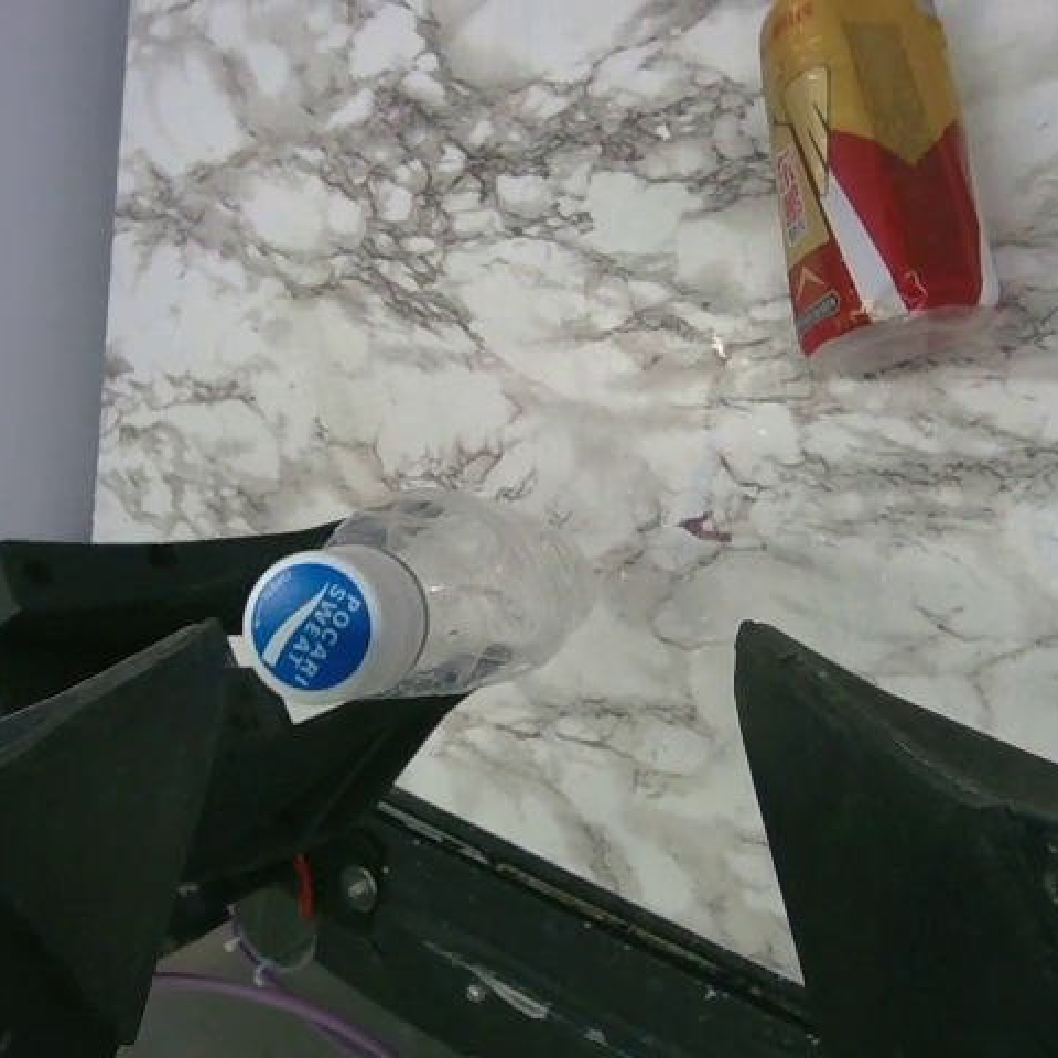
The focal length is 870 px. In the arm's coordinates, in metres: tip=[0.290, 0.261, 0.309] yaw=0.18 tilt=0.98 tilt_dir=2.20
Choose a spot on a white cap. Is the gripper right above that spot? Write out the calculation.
White cap: at (336, 618)
Where the gripper would land: (853, 561)
Gap right in the picture ≈ -0.027 m
Gap up in the picture ≈ 0.004 m
Picture right, in the arm's axes = (cos(yaw), sin(yaw)) = (cos(0.18), sin(0.18)) = (0.984, 0.179)
Picture up, in the arm's axes = (-sin(yaw), cos(yaw)) = (-0.179, 0.984)
Move = gap right × picture right + gap up × picture up = -0.027 × (0.984, 0.179) + 0.004 × (-0.179, 0.984) = (-0.027, -0.001) m
Target = tip + move = (0.290, 0.261) + (-0.027, -0.001) = (0.263, 0.260) m
Length of the move = √((-0.027)² + (-0.001)²) = 0.027 m
Lined up (within 0.02 m)? 0.027 ≥ 0.02, so no
